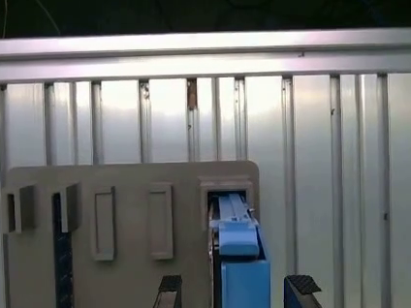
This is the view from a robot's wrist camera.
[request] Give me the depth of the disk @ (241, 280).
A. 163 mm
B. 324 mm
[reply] A.
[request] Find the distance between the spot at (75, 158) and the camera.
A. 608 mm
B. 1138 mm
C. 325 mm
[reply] C.
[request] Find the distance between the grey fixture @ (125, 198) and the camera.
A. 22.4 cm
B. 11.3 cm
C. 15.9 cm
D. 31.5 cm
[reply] D.
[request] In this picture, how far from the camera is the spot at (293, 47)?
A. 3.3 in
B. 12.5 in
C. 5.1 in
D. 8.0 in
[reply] B.
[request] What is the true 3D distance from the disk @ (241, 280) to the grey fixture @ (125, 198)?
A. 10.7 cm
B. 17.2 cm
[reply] B.
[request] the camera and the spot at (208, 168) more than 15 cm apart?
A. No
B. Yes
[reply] B.
